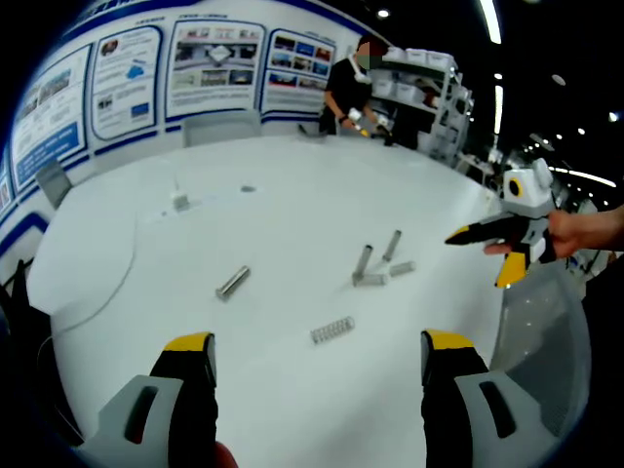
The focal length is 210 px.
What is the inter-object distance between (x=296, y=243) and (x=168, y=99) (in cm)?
198.3

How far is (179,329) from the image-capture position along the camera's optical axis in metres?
0.187

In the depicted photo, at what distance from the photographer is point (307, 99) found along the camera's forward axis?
7.128 ft

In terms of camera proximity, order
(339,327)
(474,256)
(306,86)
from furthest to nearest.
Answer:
(306,86)
(474,256)
(339,327)

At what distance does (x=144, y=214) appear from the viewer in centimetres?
33.5

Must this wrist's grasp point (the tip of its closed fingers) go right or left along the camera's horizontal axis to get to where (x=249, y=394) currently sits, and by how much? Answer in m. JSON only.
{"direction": "left", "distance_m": 0.068}

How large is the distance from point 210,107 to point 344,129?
4.364ft

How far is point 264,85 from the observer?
5.645ft

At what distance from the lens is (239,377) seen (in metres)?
0.163

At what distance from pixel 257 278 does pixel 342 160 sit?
0.669m

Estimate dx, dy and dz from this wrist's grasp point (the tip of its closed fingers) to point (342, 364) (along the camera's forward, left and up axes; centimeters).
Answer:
(7.7, -2.6, -7.7)

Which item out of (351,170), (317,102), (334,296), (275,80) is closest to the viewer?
(334,296)

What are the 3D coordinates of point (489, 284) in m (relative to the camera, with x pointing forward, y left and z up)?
(0.320, -0.376, -0.098)

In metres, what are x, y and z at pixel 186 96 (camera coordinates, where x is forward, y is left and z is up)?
(1.281, 1.180, 1.309)

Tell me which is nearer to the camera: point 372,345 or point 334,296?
point 372,345

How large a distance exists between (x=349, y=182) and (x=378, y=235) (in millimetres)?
257

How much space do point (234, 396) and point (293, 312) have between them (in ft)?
0.407

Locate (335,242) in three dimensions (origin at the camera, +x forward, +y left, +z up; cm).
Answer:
(36.0, -3.6, -0.6)

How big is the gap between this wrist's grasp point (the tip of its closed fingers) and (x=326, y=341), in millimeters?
114

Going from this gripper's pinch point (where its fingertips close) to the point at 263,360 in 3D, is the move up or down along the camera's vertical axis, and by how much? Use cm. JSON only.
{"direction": "down", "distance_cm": 6.8}

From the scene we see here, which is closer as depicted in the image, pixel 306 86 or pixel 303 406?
pixel 303 406

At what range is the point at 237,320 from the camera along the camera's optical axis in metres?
0.216

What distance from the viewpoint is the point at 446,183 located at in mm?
876

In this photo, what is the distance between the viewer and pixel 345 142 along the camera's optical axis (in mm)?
1137

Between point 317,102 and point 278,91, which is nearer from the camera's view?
point 278,91

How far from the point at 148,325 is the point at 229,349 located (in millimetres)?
114

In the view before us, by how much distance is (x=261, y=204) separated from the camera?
42.5 cm
